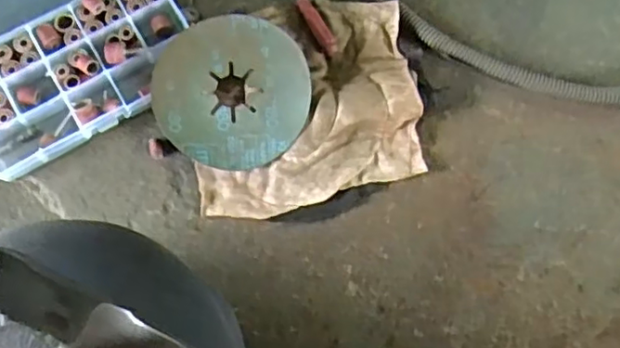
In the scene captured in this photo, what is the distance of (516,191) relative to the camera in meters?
0.465

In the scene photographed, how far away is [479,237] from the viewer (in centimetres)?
45.3

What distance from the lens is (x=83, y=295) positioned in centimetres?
16.7

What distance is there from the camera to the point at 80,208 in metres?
0.436

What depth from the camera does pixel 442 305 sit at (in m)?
0.440

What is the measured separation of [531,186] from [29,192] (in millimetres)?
363

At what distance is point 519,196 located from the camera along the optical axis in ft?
1.523

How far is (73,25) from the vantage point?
45.6cm

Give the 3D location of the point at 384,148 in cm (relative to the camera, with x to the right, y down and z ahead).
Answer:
(5.4, -1.8, 46.2)

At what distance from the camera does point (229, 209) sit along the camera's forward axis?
0.441 meters

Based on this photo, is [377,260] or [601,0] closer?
[377,260]

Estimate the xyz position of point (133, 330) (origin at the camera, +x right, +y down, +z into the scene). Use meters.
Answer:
(-0.052, 0.046, 0.183)

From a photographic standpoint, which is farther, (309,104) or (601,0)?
(601,0)

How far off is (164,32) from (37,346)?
36.2 cm

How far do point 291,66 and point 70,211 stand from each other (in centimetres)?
18.7

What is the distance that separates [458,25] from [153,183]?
10.33 inches

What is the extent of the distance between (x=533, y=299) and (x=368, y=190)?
0.438 ft

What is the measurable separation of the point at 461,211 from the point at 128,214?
0.236m

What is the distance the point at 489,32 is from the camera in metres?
0.497

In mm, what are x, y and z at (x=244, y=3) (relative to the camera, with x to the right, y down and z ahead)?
(-51, -133, 489)

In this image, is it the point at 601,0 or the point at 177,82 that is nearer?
the point at 177,82
